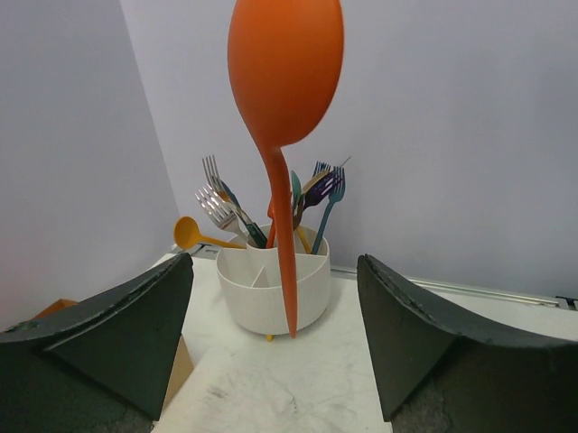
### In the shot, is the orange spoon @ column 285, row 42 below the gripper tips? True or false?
false

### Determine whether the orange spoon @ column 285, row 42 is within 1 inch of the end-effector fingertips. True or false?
false

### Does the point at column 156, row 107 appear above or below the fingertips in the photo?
above

